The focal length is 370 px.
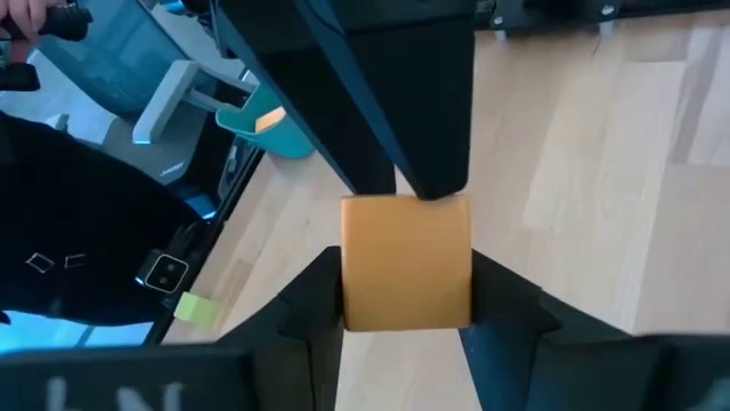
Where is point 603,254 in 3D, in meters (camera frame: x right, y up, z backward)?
(0.189, -0.039, -0.287)

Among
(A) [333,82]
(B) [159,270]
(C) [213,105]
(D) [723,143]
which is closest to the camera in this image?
(A) [333,82]

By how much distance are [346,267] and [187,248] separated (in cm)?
48.2

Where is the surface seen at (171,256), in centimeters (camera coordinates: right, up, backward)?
(-25.2, -6.8, -48.0)

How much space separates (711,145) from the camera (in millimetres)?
287

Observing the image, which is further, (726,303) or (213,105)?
(213,105)

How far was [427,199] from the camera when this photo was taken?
84mm

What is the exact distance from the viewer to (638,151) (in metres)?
0.309

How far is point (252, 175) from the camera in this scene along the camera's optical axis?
545 mm

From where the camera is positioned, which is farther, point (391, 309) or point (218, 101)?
point (218, 101)

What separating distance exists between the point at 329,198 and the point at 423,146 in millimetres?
378

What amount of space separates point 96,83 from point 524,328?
6.216 ft

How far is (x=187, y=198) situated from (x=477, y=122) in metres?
0.918

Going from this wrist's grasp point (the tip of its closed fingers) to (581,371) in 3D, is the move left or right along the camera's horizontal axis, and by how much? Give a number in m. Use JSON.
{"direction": "right", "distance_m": 0.020}

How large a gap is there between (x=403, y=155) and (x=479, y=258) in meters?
0.035

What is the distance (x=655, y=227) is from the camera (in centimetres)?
27.9

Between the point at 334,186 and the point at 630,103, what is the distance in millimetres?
313

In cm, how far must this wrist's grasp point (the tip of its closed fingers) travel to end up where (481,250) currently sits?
24.6

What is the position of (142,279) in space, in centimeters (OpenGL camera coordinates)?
(-27.9, -9.4, -45.8)

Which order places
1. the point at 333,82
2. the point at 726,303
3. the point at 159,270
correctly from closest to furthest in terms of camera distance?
the point at 333,82, the point at 726,303, the point at 159,270

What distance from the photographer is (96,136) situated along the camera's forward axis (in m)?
1.578

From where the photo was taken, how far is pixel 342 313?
8.6cm

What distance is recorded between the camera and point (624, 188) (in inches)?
11.86

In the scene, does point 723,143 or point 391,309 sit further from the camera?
point 723,143

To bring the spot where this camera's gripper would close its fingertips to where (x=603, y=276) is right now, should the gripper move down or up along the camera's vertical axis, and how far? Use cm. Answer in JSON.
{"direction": "down", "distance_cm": 3.7}

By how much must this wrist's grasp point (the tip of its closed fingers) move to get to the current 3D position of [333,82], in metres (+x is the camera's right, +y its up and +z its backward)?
(-0.020, 0.058, -0.011)

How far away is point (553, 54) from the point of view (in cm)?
39.5
